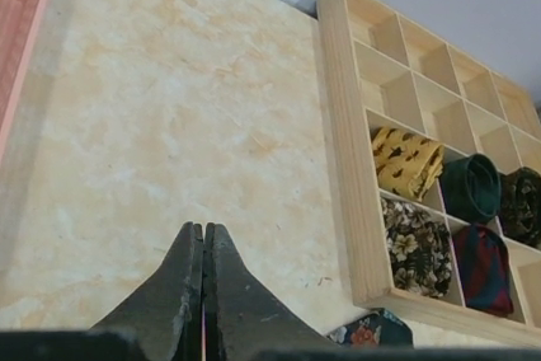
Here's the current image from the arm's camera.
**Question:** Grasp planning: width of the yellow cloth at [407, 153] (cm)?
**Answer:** 7.9

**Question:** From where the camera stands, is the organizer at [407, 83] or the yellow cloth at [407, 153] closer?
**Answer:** yellow cloth

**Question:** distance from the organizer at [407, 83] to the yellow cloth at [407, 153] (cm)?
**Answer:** 16.2

